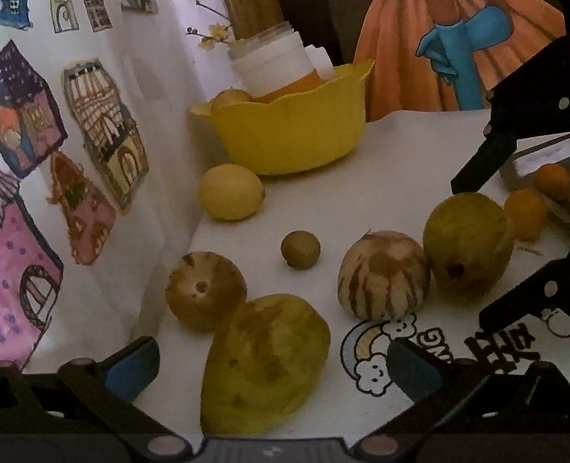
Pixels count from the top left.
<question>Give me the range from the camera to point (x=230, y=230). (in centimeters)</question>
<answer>Approximately 33.3 centimeters.</answer>
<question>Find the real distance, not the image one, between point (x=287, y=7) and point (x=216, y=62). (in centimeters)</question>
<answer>I'd say 29.6 centimeters.</answer>
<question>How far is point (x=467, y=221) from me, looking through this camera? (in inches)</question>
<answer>It's about 6.6 inches away.</answer>
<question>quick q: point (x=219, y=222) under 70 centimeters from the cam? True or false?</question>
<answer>True</answer>
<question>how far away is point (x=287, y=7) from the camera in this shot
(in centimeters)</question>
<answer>Depth: 62.5 centimeters.</answer>
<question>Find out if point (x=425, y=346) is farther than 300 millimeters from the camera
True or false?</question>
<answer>False</answer>
